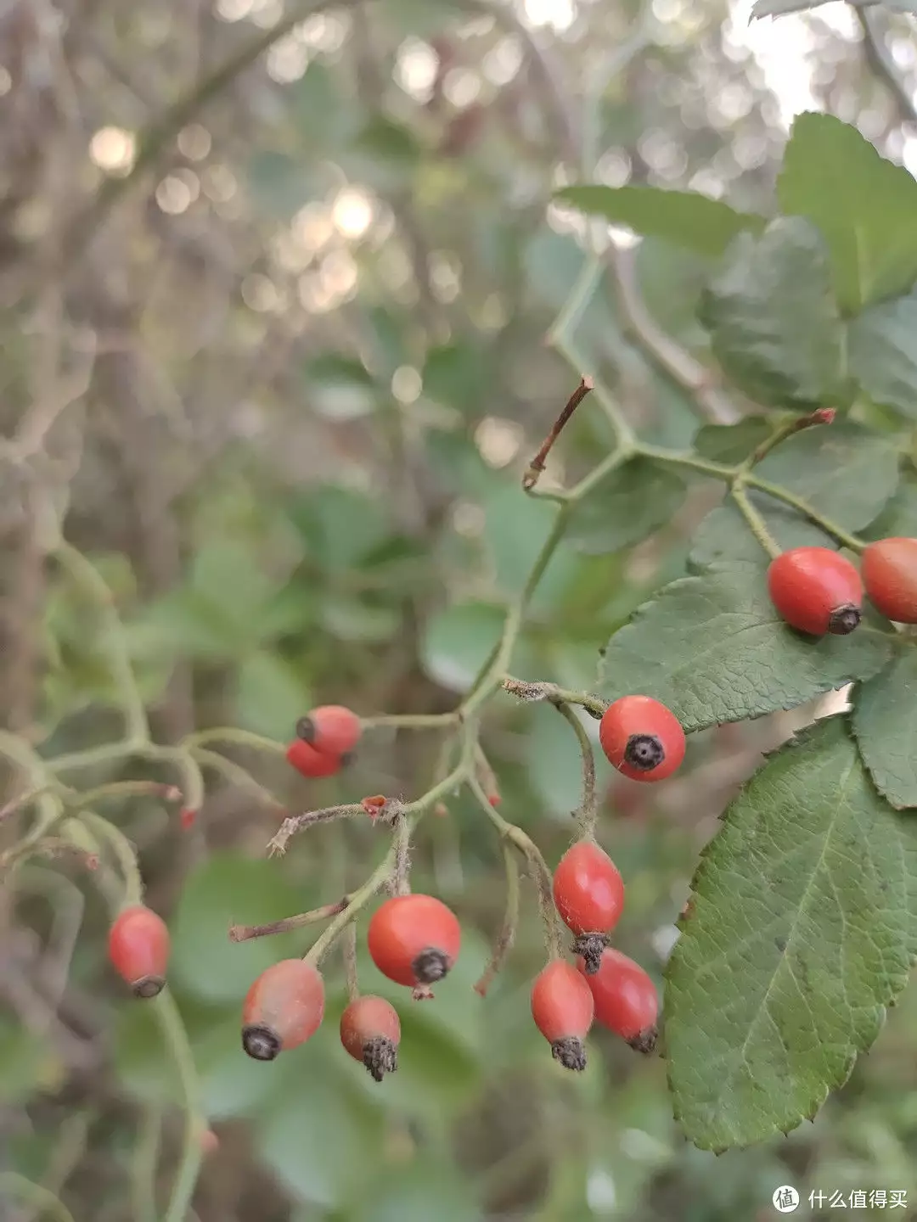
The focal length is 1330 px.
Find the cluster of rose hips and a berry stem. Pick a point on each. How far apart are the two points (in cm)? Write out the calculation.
Cluster of rose hips: pixel (436, 930), depth ≈ 10.7 cm
Berry stem: pixel (535, 869), depth ≈ 11.9 cm
Difference in the image plane ≈ 0.9 cm
Depth difference = 11.9 − 10.7 = 1.2 cm
Straight-line distance = √(difference in the image plane² + depth difference²) = √(0.9² + 1.2²) = 1.5 cm
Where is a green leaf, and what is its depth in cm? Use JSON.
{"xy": [728, 652], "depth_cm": 11.7}
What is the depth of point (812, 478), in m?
0.135
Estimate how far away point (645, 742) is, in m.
0.108
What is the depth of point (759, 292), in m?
0.139
